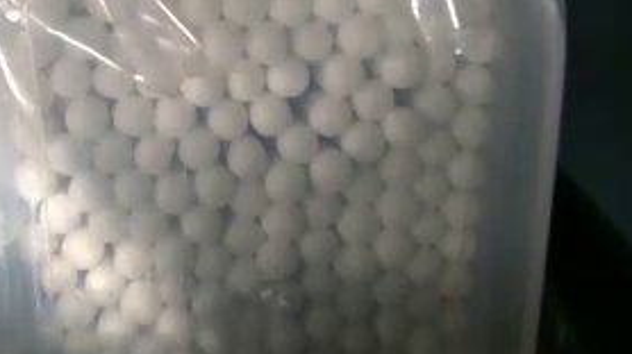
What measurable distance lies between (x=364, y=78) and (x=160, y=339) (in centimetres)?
3.7

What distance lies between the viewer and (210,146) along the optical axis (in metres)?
0.079

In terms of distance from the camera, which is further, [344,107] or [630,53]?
[630,53]

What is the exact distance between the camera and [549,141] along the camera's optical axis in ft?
0.300

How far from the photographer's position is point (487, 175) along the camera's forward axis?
0.292ft

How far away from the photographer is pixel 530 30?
88mm

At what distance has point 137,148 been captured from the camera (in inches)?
3.06

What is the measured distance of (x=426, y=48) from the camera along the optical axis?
0.084m

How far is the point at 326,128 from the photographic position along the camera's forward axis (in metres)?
0.082

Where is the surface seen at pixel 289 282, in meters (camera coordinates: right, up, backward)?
(-0.003, -0.012, -0.085)

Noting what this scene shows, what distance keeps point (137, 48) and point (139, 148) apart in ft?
0.035

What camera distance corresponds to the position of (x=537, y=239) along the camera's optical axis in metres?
0.093

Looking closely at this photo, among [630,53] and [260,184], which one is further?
[630,53]

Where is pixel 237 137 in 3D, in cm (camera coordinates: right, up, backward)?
(-0.9, 0.4, -8.0)

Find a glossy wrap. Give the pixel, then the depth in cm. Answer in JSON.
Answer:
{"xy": [269, 162], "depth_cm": 8.1}

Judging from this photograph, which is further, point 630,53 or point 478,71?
point 630,53

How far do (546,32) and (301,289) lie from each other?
0.040 metres
